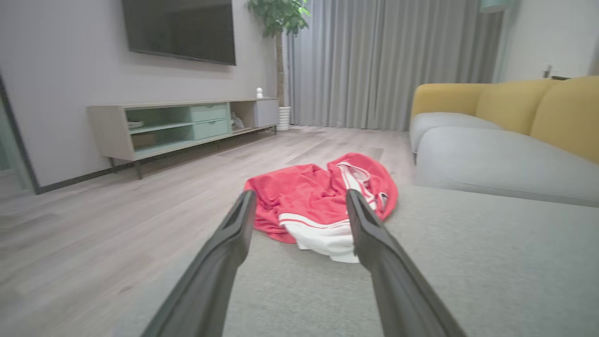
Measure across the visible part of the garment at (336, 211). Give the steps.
Real size ≈ 23.5 cm
Edges: (258, 229), (397, 197)
Size in pixels = √((397 − 258)² + (229 − 197)²) = 143 px
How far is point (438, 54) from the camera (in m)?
3.05
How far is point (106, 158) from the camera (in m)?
1.68
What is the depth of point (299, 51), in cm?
372.7
